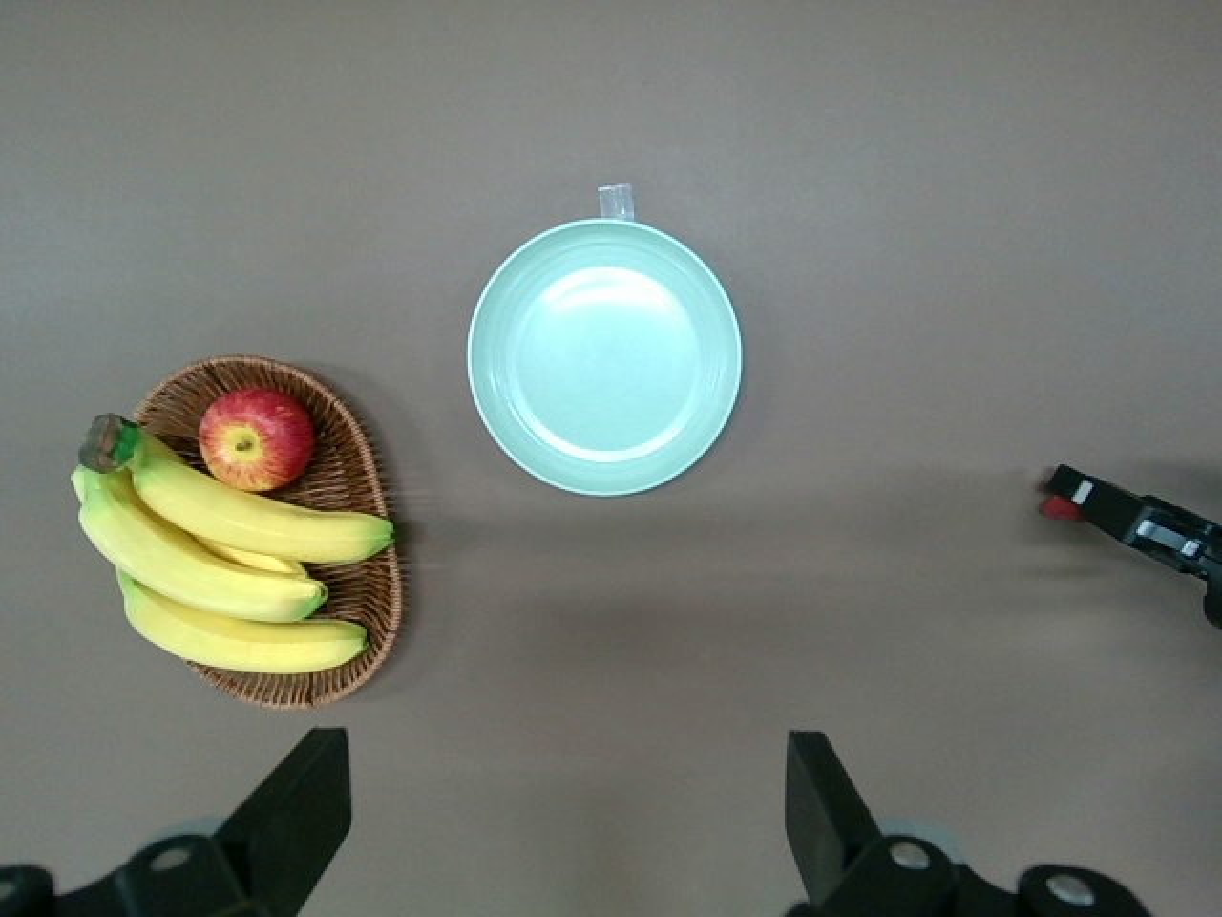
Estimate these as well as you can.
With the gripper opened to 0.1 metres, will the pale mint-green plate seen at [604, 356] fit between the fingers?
no
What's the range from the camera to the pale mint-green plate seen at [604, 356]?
around 54.9 centimetres
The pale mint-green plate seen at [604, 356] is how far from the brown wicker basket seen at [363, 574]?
around 25.5 centimetres
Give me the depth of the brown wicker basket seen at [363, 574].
around 58.2 centimetres
